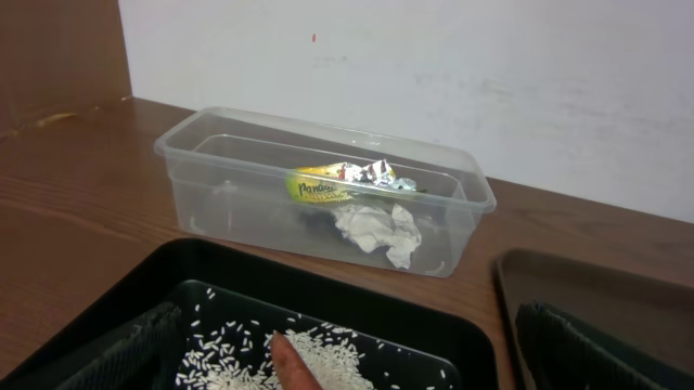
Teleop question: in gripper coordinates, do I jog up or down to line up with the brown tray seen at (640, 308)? down
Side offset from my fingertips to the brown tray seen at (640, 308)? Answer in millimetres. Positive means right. 309
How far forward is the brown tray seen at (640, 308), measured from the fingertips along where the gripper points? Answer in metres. 0.210
